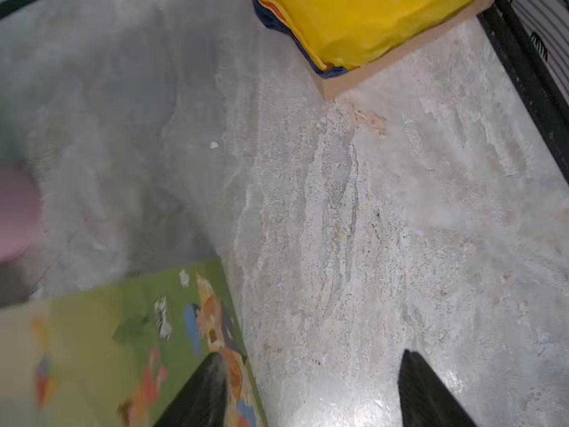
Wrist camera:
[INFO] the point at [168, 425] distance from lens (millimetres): 72
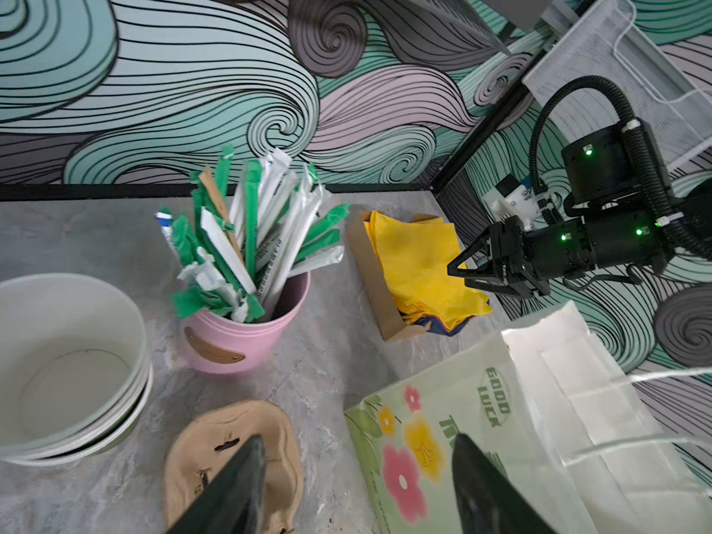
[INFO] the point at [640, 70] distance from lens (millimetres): 456
